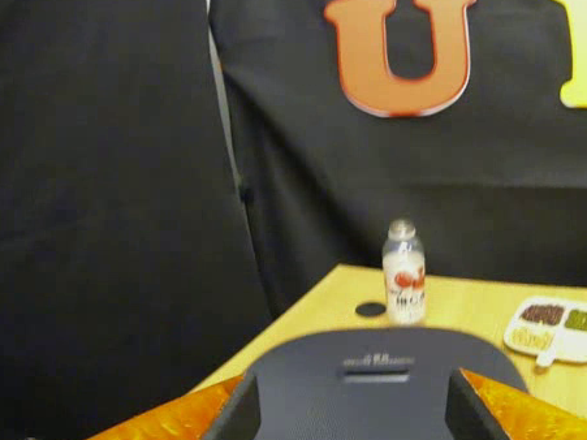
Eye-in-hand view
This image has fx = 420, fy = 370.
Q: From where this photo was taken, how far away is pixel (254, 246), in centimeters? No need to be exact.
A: 114 cm.
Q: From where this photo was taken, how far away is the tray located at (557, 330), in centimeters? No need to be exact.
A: 47 cm.
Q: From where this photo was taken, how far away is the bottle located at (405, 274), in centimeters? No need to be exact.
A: 53 cm.
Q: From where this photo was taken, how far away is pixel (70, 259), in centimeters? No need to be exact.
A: 79 cm.
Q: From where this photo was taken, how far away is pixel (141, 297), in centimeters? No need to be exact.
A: 93 cm.
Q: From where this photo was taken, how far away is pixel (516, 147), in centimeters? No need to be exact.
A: 64 cm.
